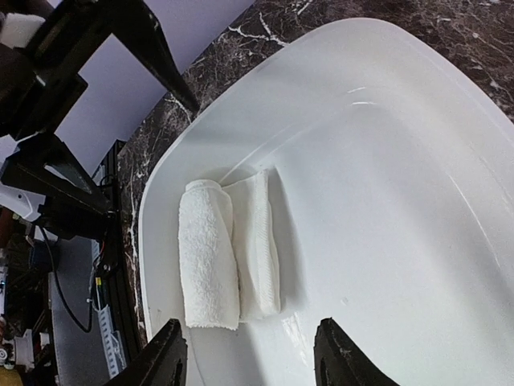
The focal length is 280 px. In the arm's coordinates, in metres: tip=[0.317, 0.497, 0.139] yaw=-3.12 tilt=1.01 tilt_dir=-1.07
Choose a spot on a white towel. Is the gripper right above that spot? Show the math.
White towel: pixel (207, 261)
Spot straight below the gripper: (349, 313)
Offset right in the image ~ -0.094 m
Offset up in the image ~ 0.045 m
Image right, in the arm's axes = (cos(yaw), sin(yaw)) = (cos(-3.12), sin(-3.12)) = (-1.000, -0.022)
Image up, in the arm's axes = (-sin(yaw), cos(yaw)) = (0.022, -1.000)
Move = offset right * image right + offset up * image up = -0.094 * (-1.000, -0.022) + 0.045 * (0.022, -1.000) = (0.095, -0.043) m
Goal = tip + move = (0.317, 0.497) + (0.095, -0.043) = (0.412, 0.454) m
Length of the move = sqrt(0.095**2 + (-0.043)**2) = 0.104 m
Lined up (within 0.02 m)? 0.104 >= 0.02, so no
